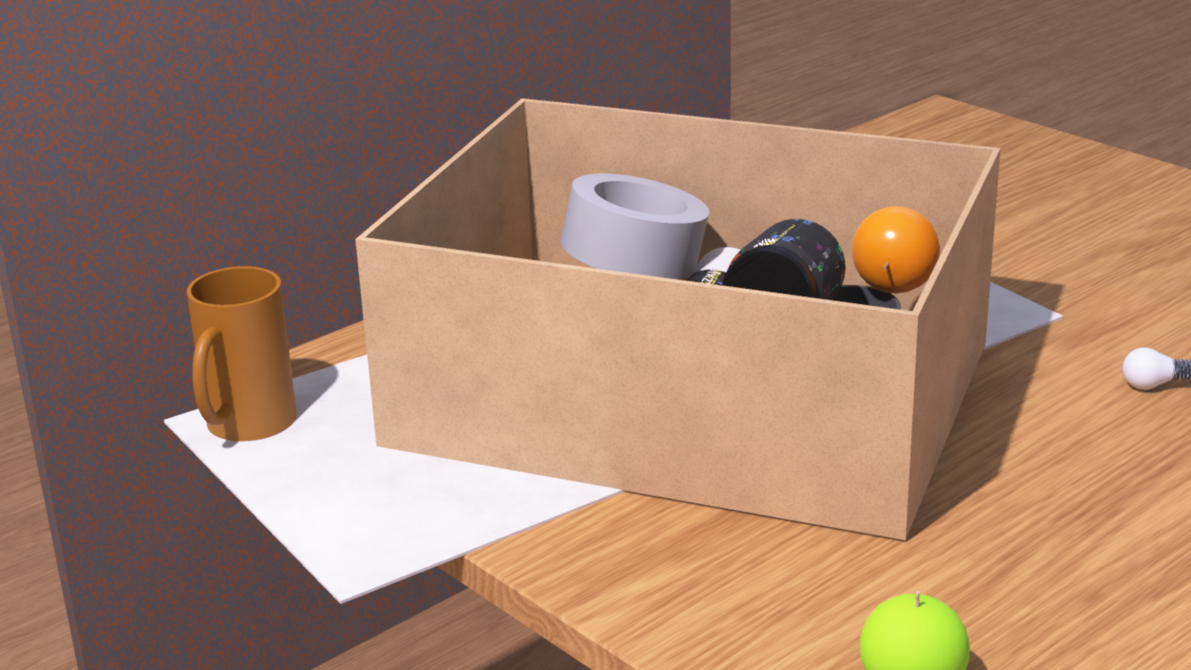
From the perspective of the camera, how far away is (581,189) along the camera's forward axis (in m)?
1.44

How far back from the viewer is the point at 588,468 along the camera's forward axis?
1.30m

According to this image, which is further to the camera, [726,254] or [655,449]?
[726,254]

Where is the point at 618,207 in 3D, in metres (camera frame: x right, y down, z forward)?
(0.018, -0.098, 1.411)

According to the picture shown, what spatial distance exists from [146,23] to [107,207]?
0.18 metres

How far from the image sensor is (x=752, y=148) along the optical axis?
1471mm

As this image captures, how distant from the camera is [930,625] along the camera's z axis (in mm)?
1057

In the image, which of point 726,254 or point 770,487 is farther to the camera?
point 726,254

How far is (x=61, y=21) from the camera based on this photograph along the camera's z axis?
1636 millimetres

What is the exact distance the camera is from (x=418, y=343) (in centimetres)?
130.6

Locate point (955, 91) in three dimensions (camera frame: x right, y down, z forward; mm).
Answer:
(743, -503, 3760)

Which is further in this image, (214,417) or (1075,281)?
(1075,281)

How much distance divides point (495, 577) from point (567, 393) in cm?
14.5

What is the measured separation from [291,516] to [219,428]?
0.432 feet

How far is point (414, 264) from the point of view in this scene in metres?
1.28

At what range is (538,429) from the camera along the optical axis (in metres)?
1.30

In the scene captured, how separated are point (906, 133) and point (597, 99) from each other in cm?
39.3
